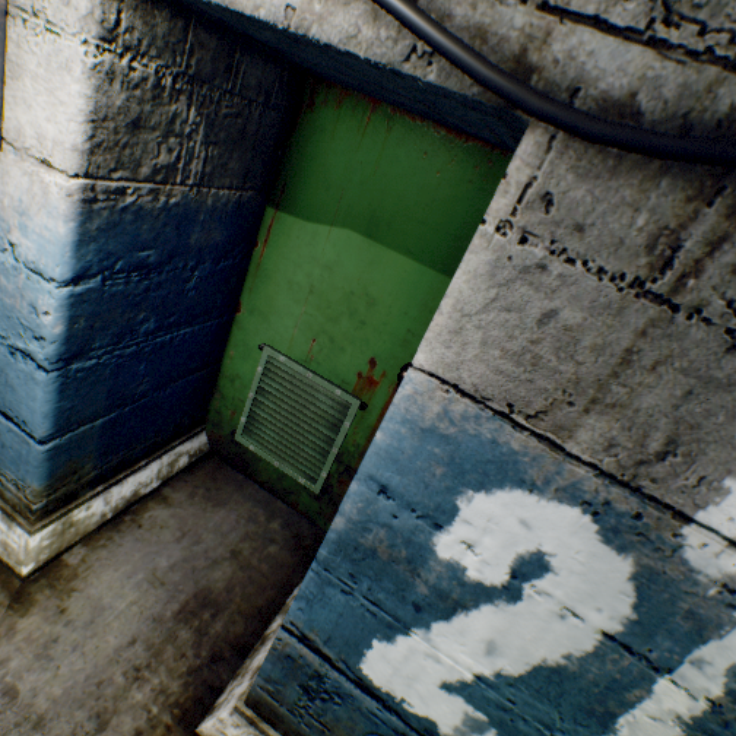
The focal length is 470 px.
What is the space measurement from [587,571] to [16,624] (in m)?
1.97

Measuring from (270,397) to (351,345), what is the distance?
0.58 m

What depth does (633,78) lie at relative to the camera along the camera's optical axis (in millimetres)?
753

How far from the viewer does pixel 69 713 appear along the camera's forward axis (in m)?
1.56

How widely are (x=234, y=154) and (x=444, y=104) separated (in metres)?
1.02

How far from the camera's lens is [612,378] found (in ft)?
2.98

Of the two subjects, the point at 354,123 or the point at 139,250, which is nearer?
the point at 139,250

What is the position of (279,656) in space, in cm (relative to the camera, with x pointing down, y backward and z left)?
(92, -151, 29)

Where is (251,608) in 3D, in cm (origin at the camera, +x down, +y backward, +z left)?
(109, -213, 53)

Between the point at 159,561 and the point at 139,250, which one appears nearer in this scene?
the point at 139,250

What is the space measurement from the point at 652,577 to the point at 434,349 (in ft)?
2.07

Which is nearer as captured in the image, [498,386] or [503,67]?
[503,67]

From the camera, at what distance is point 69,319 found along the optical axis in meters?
1.49

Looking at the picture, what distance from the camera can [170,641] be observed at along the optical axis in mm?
1874

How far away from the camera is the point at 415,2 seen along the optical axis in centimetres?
82

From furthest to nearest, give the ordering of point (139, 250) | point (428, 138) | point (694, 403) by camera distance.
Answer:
point (428, 138) → point (139, 250) → point (694, 403)

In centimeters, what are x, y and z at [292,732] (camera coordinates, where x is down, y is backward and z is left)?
(122, -159, 26)

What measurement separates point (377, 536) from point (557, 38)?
1.11m

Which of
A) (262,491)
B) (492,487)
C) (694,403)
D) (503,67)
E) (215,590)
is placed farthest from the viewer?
(262,491)

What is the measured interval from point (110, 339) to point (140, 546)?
105cm

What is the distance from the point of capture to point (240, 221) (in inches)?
81.6

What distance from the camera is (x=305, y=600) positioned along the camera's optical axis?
1387 millimetres

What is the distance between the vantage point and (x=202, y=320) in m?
2.21
